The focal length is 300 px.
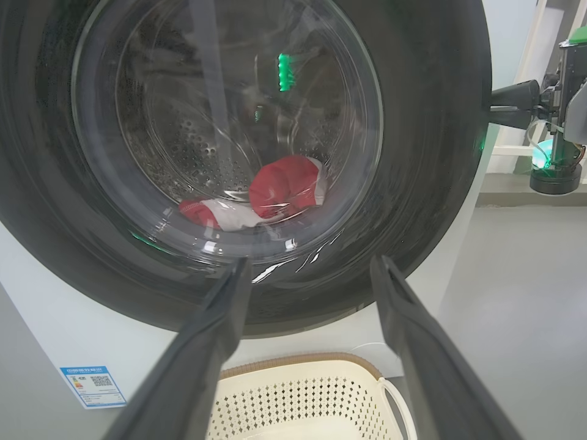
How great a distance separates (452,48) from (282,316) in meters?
0.340

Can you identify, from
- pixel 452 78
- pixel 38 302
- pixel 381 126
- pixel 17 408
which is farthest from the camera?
pixel 17 408

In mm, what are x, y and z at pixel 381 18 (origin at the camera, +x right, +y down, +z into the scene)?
(73, -169, 247)

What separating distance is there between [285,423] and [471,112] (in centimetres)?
53.8

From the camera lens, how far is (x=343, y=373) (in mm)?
464

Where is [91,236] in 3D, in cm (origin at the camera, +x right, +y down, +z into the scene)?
(-21.6, 1.8, 33.4)

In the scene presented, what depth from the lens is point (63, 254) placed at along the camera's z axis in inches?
12.95

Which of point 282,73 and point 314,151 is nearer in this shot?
point 282,73

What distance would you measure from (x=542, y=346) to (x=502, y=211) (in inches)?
31.42

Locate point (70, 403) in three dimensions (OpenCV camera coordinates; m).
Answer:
(-0.407, 0.335, 0.546)

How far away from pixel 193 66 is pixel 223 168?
0.128 metres

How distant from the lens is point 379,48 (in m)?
0.261

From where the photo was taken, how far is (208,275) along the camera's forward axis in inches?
15.27

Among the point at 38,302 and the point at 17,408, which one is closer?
the point at 38,302

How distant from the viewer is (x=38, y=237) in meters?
0.317

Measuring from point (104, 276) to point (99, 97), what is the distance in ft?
0.622

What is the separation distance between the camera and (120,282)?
1.153 feet

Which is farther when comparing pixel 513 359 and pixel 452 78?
pixel 513 359

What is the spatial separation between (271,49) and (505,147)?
1405mm

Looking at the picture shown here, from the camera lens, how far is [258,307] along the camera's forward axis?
15.14 inches

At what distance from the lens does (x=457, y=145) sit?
281 millimetres

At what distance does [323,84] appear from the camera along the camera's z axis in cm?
34.0

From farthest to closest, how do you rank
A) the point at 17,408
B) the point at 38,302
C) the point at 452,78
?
the point at 17,408
the point at 38,302
the point at 452,78
